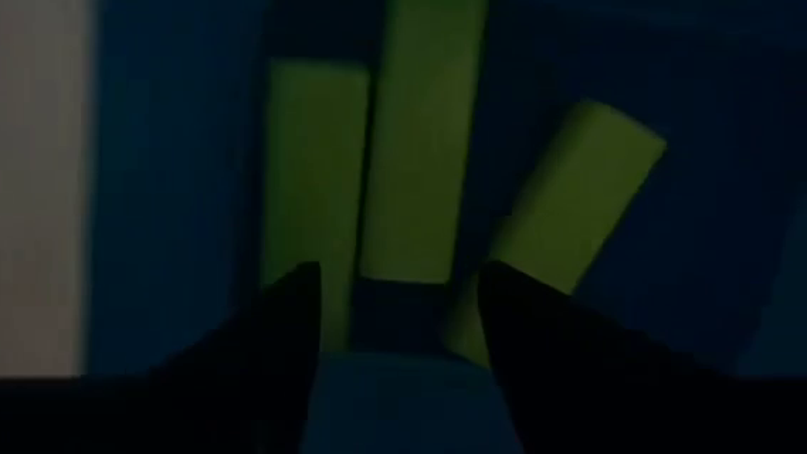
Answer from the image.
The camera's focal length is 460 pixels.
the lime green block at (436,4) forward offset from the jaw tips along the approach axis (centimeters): 2
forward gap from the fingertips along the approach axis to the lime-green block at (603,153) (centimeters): 2
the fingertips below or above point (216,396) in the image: above
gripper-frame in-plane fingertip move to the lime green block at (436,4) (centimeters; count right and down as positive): 1, -6
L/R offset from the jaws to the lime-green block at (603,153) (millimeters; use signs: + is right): 53
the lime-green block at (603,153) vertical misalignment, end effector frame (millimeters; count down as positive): -27
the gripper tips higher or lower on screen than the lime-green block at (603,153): lower
